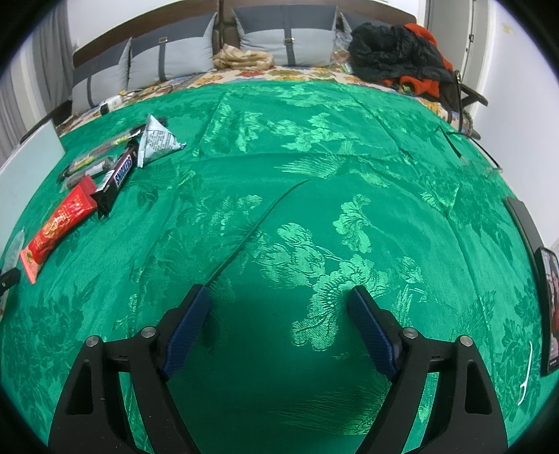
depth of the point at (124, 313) Close to 107 millimeters.
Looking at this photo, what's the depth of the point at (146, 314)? Close to 107 millimeters.
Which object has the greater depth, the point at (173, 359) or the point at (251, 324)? My answer is the point at (251, 324).
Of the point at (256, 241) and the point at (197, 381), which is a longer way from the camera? The point at (256, 241), it's more distant.
